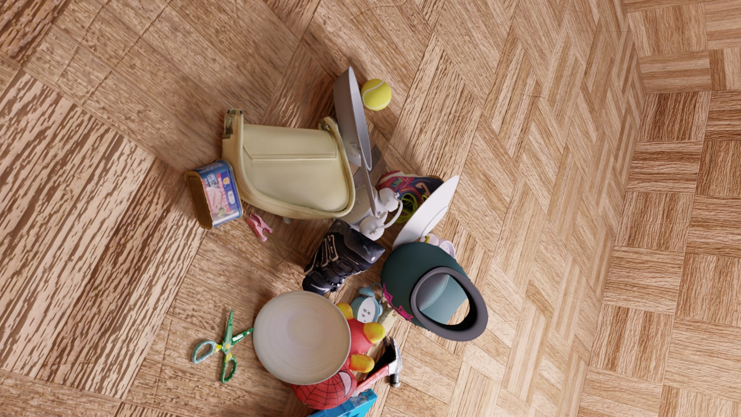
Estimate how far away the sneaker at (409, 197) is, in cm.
124.7
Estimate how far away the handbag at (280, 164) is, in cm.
91.1
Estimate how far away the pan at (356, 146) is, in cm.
97.0
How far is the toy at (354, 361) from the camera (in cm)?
104.2
